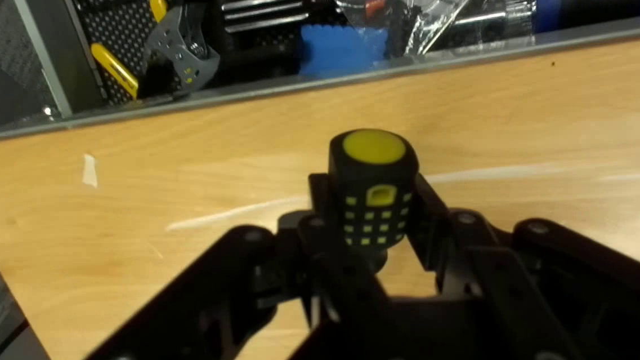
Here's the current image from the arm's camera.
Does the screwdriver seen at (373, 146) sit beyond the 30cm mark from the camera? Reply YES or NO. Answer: NO
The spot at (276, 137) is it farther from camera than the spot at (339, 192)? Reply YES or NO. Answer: YES
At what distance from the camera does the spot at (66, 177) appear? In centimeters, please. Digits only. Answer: 26.9
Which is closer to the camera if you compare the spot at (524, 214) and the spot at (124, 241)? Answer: spot at (524, 214)
